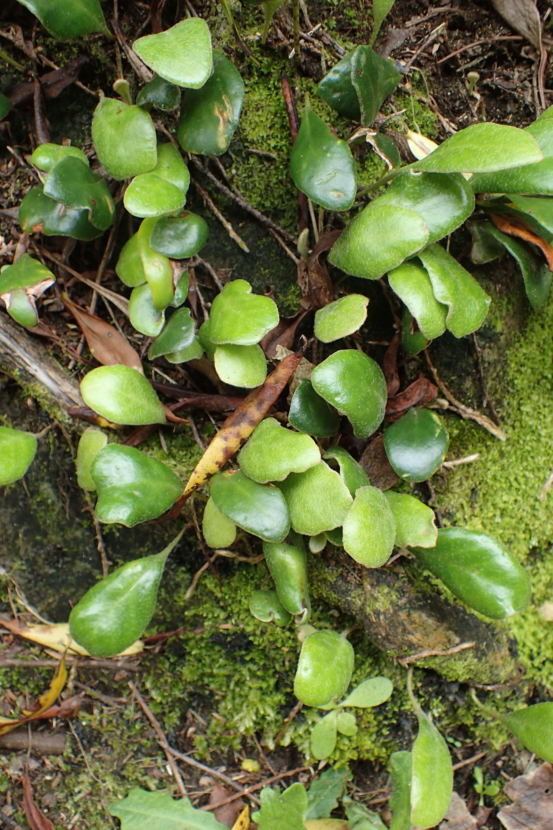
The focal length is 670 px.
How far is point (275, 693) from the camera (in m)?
0.216
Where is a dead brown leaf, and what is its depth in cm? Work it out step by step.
Position in the image: (104, 338)
Edge pixels: (61, 298), (143, 373)
Span in pixels = √((143 - 61)² + (373 - 298)²) = 111 px
True span ≈ 3.3 cm
Distance = focal length × true span / span in pixels = 670 × 3.3 / 111 = 19.9 cm
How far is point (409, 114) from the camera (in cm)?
20.3
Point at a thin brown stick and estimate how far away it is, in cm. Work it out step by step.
Position in the image: (160, 739)
Edge pixels: (131, 680), (186, 795)
Span in pixels = √((186 - 131)² + (795 - 680)²) = 127 px
True span ≈ 4.2 cm
Distance = focal length × true span / span in pixels = 670 × 4.2 / 127 = 22.2 cm
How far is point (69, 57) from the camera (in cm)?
19.7
